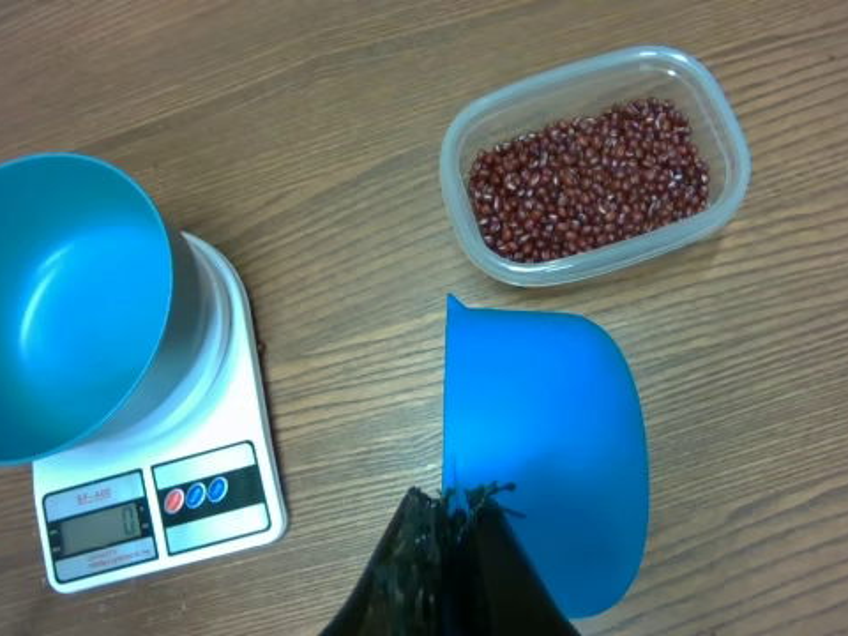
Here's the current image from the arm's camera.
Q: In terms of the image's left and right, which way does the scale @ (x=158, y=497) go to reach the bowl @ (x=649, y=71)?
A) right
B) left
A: A
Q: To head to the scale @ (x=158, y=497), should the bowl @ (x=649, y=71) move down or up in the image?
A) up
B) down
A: B
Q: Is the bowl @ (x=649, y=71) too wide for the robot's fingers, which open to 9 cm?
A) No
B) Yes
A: B
